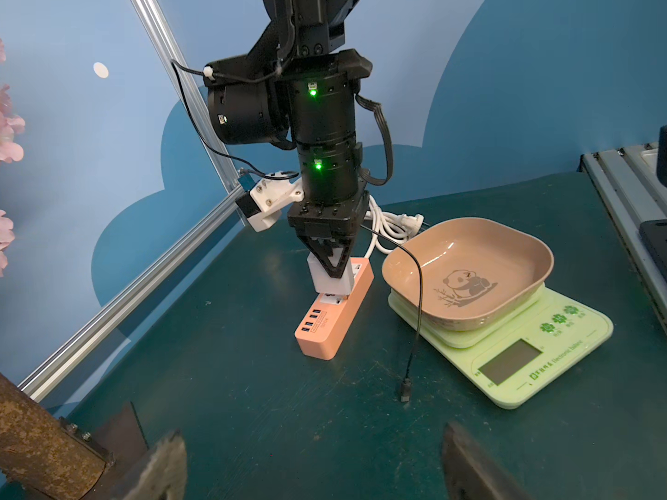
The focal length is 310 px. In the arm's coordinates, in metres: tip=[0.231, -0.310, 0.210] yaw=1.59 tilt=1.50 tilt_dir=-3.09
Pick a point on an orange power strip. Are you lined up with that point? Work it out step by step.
Orange power strip: at (327, 320)
Where the gripper would land if it went straight down: below the picture
Error right in the picture ≈ -0.039 m
Error up in the picture ≈ 0.229 m
Picture right, in the arm's axes = (cos(yaw), sin(yaw)) = (cos(1.59), sin(1.59)) = (-0.019, 1.000)
Picture up, in the arm's axes = (-sin(yaw), cos(yaw)) = (-1.000, -0.019)
Move = error right × picture right + error up × picture up = -0.039 × (-0.019, 1.000) + 0.229 × (-1.000, -0.019) = (-0.228, -0.043) m
Goal = tip + move = (0.231, -0.310) + (-0.228, -0.043) = (0.003, -0.353) m
Distance to move = √((-0.228)² + (-0.043)²) = 0.232 m
Lined up (within 0.02 m)? 0.232 ≥ 0.02, so no
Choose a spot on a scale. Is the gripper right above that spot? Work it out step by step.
Scale: at (512, 355)
Where the gripper would land if it went straight down: below the picture
Error right in the picture ≈ 0.129 m
Error up in the picture ≈ 0.141 m
Picture right, in the arm's axes = (cos(yaw), sin(yaw)) = (cos(1.59), sin(1.59)) = (-0.019, 1.000)
Picture up, in the arm's axes = (-sin(yaw), cos(yaw)) = (-1.000, -0.019)
Move = error right × picture right + error up × picture up = 0.129 × (-0.019, 1.000) + 0.141 × (-1.000, -0.019) = (-0.143, 0.126) m
Goal = tip + move = (0.231, -0.310) + (-0.143, 0.126) = (0.088, -0.184) m
Distance to move = √((-0.143)² + 0.126²) = 0.191 m
Lined up (within 0.02 m)? 0.191 ≥ 0.02, so no
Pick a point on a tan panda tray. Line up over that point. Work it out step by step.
Tan panda tray: at (488, 264)
Where the gripper would land if it went straight down: below the picture
Error right in the picture ≈ 0.154 m
Error up in the picture ≈ 0.236 m
Picture right, in the arm's axes = (cos(yaw), sin(yaw)) = (cos(1.59), sin(1.59)) = (-0.019, 1.000)
Picture up, in the arm's axes = (-sin(yaw), cos(yaw)) = (-1.000, -0.019)
Move = error right × picture right + error up × picture up = 0.154 × (-0.019, 1.000) + 0.236 × (-1.000, -0.019) = (-0.239, 0.150) m
Goal = tip + move = (0.231, -0.310) + (-0.239, 0.150) = (-0.008, -0.160) m
Distance to move = √((-0.239)² + 0.150²) = 0.282 m
Lined up before moving (within 0.02 m)? 0.282 ≥ 0.02, so no
